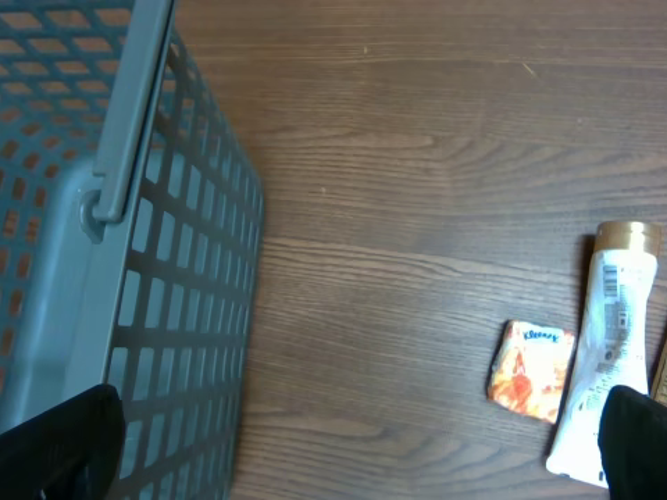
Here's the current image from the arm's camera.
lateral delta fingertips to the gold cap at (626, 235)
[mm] right 219 mm
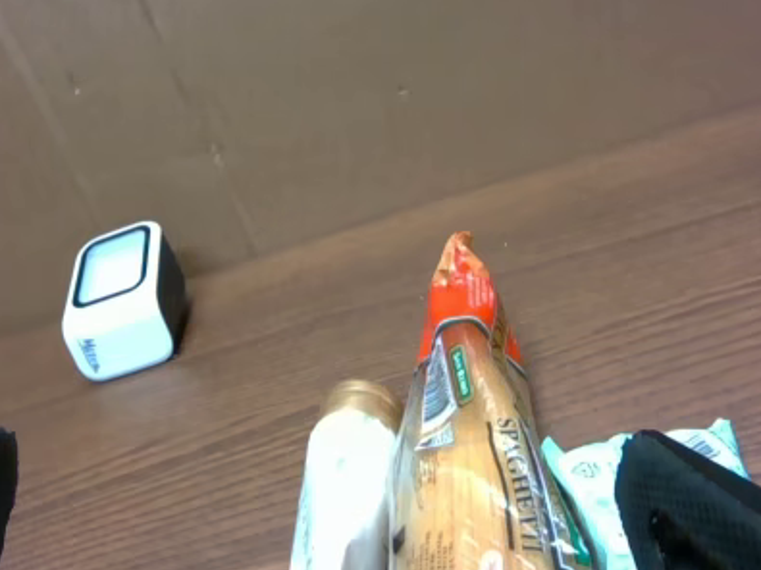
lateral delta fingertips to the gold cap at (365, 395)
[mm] right 26 mm
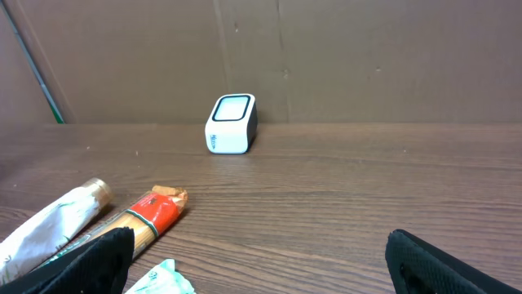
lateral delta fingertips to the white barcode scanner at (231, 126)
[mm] left 57 mm
